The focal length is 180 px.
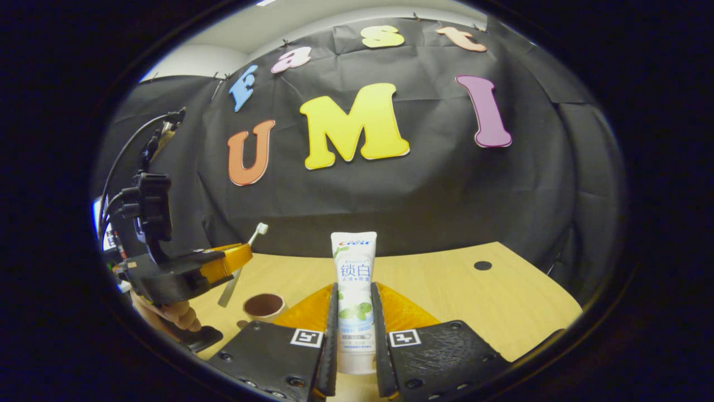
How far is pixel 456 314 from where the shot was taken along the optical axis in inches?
9.78

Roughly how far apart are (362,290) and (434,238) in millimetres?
499

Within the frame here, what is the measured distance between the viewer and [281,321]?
7.2cm

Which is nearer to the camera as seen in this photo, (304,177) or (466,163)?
(466,163)

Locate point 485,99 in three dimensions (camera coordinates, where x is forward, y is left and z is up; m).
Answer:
(0.348, -0.396, 0.379)

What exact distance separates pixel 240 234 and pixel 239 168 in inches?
14.20

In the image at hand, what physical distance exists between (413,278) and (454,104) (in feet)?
1.968

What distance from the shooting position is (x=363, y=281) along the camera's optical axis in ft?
0.403

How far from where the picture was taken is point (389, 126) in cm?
50.7

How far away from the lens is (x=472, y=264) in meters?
0.412

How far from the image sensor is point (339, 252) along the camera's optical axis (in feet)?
0.479

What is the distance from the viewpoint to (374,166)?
54.6cm

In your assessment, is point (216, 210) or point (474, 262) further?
point (216, 210)

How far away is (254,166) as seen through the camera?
2.202 feet

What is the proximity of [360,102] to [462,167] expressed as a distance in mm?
414

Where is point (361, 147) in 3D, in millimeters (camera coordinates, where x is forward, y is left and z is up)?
(548, -7, 215)

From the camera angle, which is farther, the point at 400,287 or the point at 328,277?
the point at 328,277
